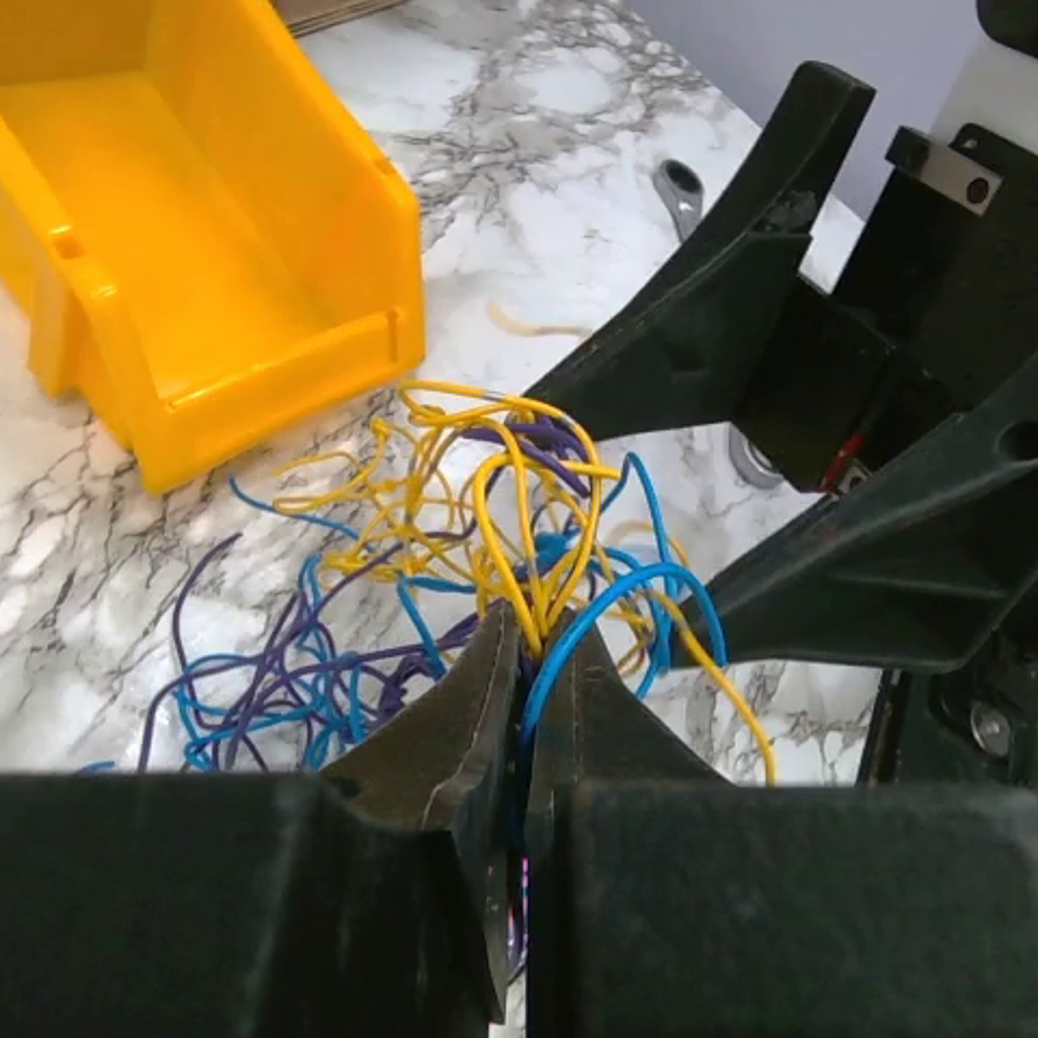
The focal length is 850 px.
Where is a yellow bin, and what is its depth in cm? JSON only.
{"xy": [202, 236], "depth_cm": 33.5}
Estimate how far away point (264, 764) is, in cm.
26.7
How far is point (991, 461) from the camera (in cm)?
15.9
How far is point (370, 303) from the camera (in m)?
0.326
